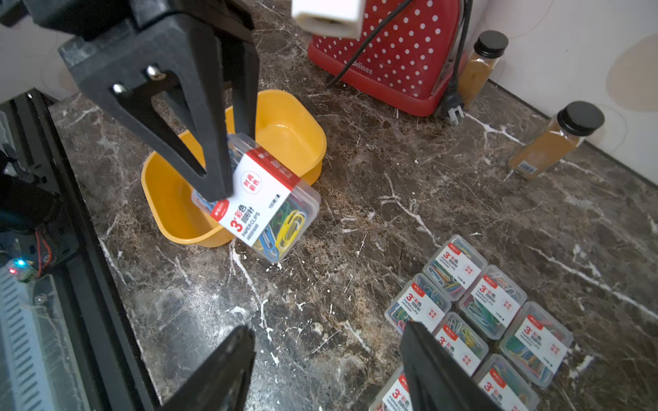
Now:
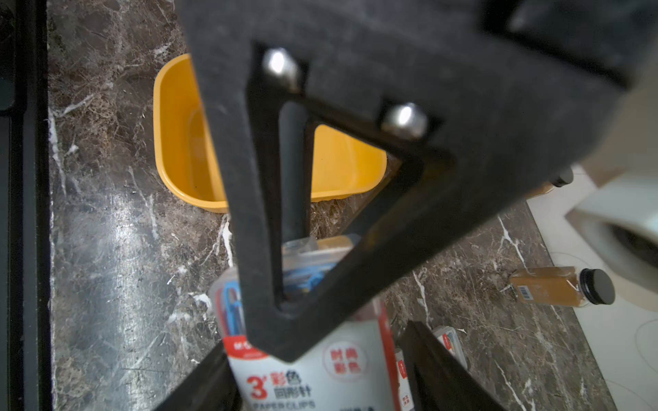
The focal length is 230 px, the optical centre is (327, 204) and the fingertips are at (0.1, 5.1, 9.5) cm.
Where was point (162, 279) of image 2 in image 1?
[204, 310]
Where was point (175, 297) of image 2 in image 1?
[217, 318]
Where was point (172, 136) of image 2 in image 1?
[168, 208]
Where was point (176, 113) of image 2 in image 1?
[167, 194]
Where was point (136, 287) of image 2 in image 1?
[189, 323]
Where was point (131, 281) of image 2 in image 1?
[184, 320]
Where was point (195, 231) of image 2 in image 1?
[213, 266]
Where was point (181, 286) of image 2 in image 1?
[219, 308]
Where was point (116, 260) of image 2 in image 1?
[170, 311]
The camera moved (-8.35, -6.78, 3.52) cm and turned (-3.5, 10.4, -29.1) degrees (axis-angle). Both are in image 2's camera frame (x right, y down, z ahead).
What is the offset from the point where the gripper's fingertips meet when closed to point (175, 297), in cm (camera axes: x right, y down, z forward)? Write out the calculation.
Same point in image 1: (217, 318)
Lens distortion: small
With the camera's turn undone = (217, 318) rotated by (3.5, -10.4, 29.1) degrees = (120, 230)
Shift in y = 230 - 297 = -67 px
Pixels from centre = 230 - 204 = 26 px
Depth = (focal length * move down - pixels from centre * move ahead) / shift = (230 * (-6.78) - 26 * 3.52) / (-67) = (-1559.4 - 91.52) / (-67) = -1650.92 / (-67) = 24.6 cm
Right of the camera: about -16.4 cm
Down from the camera: about 9.3 cm
Offset = (right, down, depth) - fingertips = (-16.4, 9.3, 24.6) - (0.1, 5.1, 9.5) = (-16.5, 4.2, 15.1) cm
Is that point where the fingertips would close? no
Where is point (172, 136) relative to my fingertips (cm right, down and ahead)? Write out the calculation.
Same point in image 1: (168, 208)
Lens distortion: small
With the camera's turn undone = (168, 208) rotated by (3.5, -10.4, 29.1) degrees = (122, 91)
Shift in x = 122 - 172 = -50 px
Pixels from centre = 122 - 327 = -205 px
Depth = (focal length * move right - pixels from centre * move ahead) / shift = (230 * (-8.35) - (-205) * 3.52) / (-50) = (-1920.5 - (-721.6)) / (-50) = -1198.9 / (-50) = 24.0 cm
Right of the camera: about -16.2 cm
Down from the camera: about -6.6 cm
Offset = (right, down, depth) - fingertips = (-16.2, -6.6, 24.0) - (0.1, 5.1, 9.5) = (-16.3, -11.7, 14.5) cm
Is that point where the fingertips would close? no
